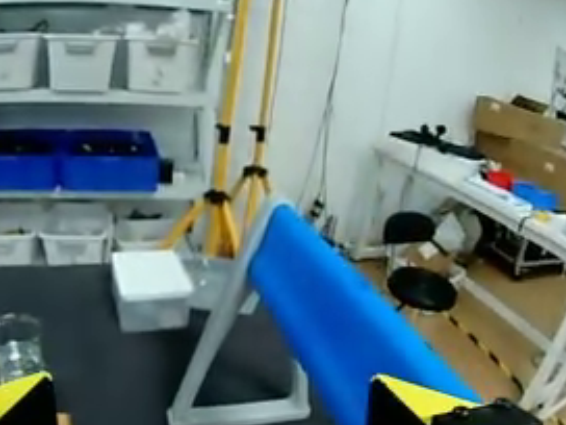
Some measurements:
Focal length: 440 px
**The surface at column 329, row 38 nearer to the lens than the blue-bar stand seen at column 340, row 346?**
No

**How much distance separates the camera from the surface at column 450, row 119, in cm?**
Approximately 310.2 cm

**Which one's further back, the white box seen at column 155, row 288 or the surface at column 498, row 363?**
The surface at column 498, row 363

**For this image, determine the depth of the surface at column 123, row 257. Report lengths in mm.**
Approximately 649 mm

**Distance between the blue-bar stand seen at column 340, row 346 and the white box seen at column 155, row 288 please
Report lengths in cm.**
Approximately 40.0 cm

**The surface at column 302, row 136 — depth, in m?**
Approximately 2.653 m

